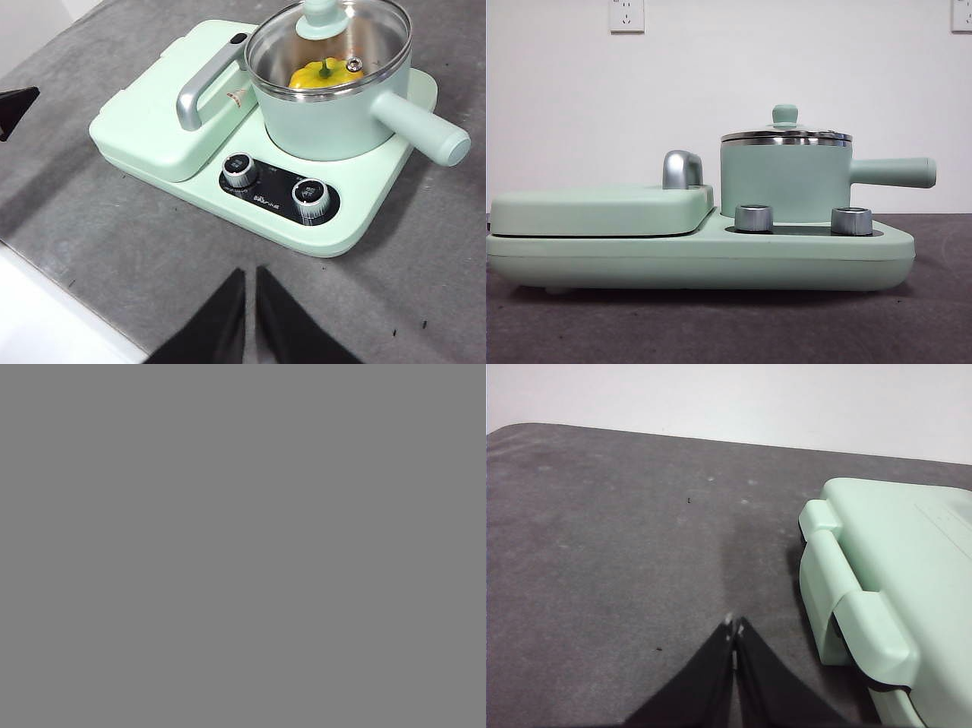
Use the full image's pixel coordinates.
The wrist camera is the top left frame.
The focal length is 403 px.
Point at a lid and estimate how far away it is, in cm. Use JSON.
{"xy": [336, 26], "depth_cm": 36.1}
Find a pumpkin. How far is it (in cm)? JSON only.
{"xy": [324, 75], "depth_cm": 39.8}
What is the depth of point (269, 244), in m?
0.429
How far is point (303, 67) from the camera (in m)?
0.421
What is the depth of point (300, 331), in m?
0.084
